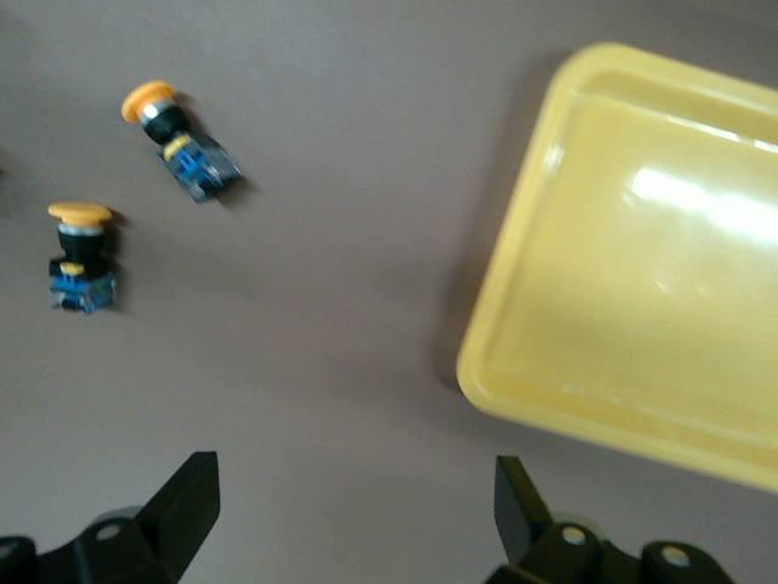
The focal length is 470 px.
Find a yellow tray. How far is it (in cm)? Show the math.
Location: (623, 331)
Edges: (612, 445), (713, 73)
Span in the image = √((713 - 612)² + (445 - 73)²) = 385 px
True span ≈ 27.0 cm
Distance from the camera = focal length · true span / span in the image = 470 · 27.0 / 385 = 33.0 cm
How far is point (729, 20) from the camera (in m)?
0.307
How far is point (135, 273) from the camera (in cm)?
37.6
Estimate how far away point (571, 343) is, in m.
0.371
